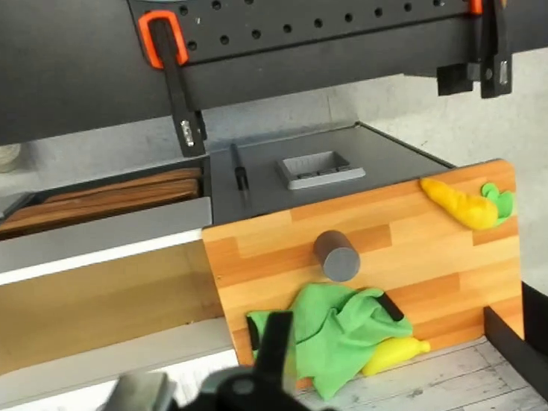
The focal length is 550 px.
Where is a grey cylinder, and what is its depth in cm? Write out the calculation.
Pixel: (335, 255)
Edges: (319, 264), (353, 247)
Apparent size = √((353 − 319)² + (264 − 247)²) = 38 px
Actual size ≈ 4.3 cm
Depth = focal length × actual size ÷ apparent size = 550 × 4.3 ÷ 38 = 62.2 cm
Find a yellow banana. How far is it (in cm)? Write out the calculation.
Pixel: (391, 356)
Edges: (365, 364), (421, 339)
Apparent size = √((421 − 365)² + (364 − 339)²) = 61 px
Actual size ≈ 8.1 cm
Depth = focal length × actual size ÷ apparent size = 550 × 8.1 ÷ 61 = 73.0 cm
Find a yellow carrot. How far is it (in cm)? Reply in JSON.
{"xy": [465, 204], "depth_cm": 65.1}
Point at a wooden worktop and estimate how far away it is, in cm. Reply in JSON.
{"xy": [428, 262], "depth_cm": 71.5}
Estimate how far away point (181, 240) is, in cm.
64.8
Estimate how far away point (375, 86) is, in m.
1.146
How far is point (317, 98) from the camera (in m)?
1.133
